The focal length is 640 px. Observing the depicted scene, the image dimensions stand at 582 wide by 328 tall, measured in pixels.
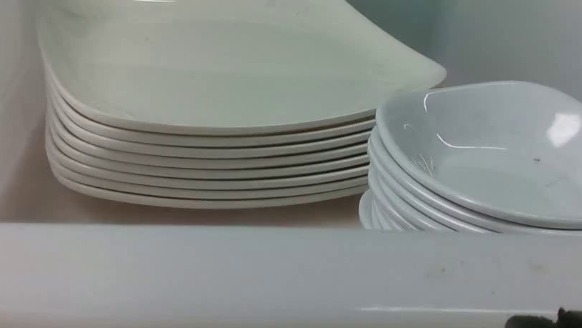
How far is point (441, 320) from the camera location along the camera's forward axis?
0.130 m

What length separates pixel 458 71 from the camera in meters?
0.576

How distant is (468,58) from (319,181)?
0.253m

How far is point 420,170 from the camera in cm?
28.0

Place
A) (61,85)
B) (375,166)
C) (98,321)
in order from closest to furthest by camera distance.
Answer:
(98,321), (375,166), (61,85)

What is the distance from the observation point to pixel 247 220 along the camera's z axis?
38.9 centimetres

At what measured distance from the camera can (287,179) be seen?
363 millimetres

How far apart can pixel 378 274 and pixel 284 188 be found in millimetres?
230

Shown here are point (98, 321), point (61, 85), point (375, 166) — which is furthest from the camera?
point (61, 85)

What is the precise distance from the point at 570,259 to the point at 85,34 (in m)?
0.400

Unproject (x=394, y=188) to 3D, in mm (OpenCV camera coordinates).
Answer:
(47, 11, 294)

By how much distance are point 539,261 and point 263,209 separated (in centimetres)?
26.3

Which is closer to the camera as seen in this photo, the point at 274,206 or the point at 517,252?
the point at 517,252

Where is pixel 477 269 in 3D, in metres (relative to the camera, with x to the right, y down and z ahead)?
(0.041, 0.023, 0.141)

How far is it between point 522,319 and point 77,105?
28.5 cm

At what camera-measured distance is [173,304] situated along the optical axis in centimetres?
12.9

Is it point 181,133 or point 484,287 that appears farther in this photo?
point 181,133

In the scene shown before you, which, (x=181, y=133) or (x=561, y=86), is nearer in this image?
(x=181, y=133)

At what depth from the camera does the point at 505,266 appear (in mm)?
143

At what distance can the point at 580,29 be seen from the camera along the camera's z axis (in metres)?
0.397

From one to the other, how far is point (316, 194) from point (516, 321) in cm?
26.7

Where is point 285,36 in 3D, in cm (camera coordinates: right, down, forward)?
(-0.4, -10.0, 51.3)

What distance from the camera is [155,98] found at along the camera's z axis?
413 millimetres
